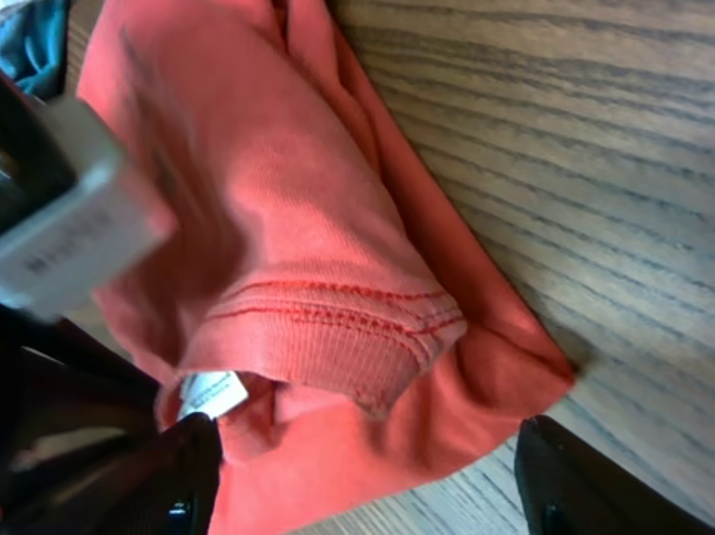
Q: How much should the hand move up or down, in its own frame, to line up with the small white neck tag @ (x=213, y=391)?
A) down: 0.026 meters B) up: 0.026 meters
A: A
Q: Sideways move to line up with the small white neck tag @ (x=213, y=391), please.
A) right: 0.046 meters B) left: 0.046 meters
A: B
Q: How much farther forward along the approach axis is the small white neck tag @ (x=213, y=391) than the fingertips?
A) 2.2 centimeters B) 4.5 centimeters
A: B
